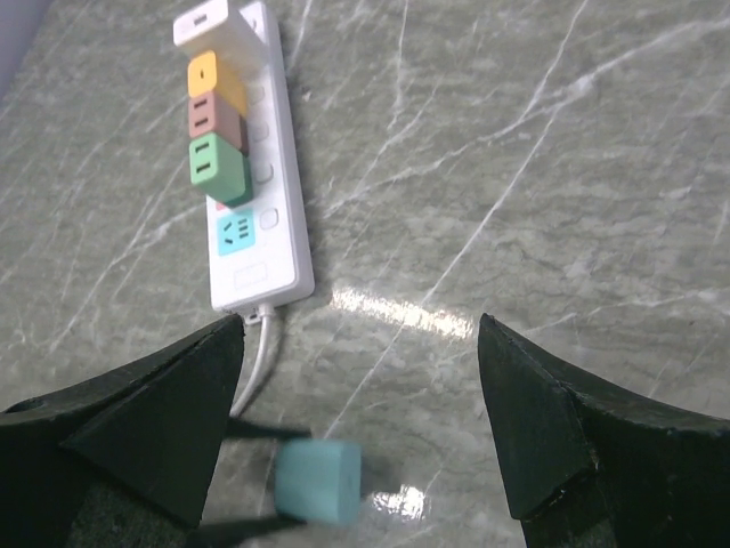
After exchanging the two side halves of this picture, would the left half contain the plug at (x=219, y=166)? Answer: no
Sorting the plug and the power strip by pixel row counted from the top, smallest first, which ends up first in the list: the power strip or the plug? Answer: the plug
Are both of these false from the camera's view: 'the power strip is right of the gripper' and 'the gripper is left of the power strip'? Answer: yes
